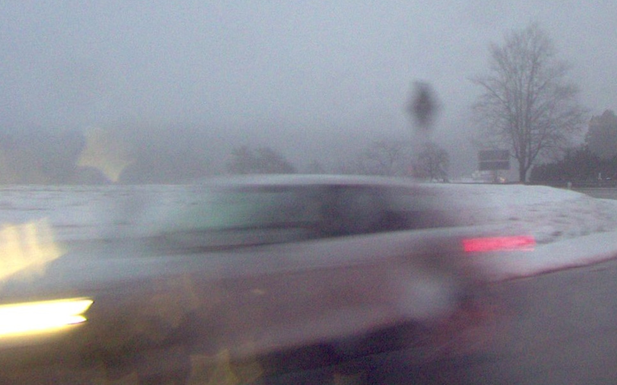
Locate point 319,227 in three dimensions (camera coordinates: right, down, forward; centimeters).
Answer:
(8, 23, 435)

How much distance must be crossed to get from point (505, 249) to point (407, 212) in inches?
39.1

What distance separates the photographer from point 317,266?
4.26 meters

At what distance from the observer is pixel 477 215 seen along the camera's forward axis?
5.11 metres

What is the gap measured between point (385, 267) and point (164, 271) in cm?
151

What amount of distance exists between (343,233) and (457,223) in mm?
1153

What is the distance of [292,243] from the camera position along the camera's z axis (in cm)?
430

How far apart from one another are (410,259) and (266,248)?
1.12m

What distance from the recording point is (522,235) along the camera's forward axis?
5.25 m

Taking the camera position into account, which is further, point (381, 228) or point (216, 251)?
point (381, 228)

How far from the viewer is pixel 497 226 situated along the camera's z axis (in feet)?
16.8

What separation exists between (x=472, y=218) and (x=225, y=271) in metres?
2.06

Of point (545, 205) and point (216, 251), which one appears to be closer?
point (216, 251)

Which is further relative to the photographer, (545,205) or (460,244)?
(545,205)

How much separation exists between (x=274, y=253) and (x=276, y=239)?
4.2 inches

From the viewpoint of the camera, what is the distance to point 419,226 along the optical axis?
469cm

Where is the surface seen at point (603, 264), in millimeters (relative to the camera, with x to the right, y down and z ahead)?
(5027, 1186, 10127)

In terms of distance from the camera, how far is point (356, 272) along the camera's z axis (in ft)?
14.4

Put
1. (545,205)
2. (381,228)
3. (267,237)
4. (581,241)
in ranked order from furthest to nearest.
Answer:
(545,205), (581,241), (381,228), (267,237)

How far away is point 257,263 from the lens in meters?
4.09

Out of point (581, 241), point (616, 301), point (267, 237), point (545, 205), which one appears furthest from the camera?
point (545, 205)

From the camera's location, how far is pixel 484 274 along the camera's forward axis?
4.93 metres

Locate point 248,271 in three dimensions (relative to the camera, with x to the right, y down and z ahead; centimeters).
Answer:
(-36, 47, 405)
